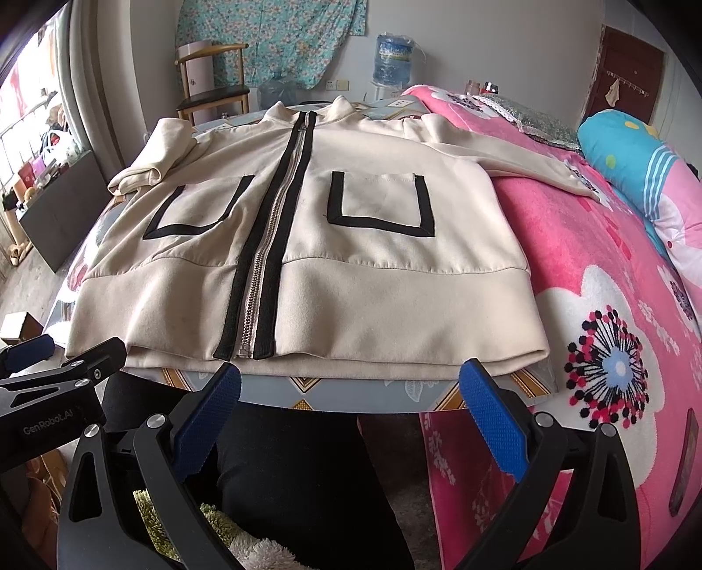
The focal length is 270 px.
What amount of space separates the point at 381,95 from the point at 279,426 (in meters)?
1.965

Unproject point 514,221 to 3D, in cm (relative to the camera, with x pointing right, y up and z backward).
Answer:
(22.6, 9.3, -30.8)

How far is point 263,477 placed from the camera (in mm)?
197

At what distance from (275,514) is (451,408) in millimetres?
176

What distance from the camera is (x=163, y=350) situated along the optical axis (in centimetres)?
16.9

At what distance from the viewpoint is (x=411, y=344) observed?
192 mm

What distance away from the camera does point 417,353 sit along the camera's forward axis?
18.8 centimetres

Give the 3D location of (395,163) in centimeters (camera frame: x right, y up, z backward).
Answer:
(6.8, 18.2, -35.5)

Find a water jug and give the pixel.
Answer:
(391,57)

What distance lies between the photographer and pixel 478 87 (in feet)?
2.859

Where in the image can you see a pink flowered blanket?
(614, 307)

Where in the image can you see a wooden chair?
[215, 88]

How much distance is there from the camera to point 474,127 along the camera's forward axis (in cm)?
48.0

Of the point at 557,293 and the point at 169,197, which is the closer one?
the point at 557,293

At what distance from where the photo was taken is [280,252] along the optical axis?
0.786ft

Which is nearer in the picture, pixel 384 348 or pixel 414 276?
pixel 384 348

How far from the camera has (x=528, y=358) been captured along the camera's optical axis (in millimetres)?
165

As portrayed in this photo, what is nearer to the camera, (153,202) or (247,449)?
(247,449)

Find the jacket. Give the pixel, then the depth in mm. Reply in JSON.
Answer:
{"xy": [351, 272], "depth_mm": 228}

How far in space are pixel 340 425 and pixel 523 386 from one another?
7.18 inches

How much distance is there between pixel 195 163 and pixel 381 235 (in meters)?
0.331
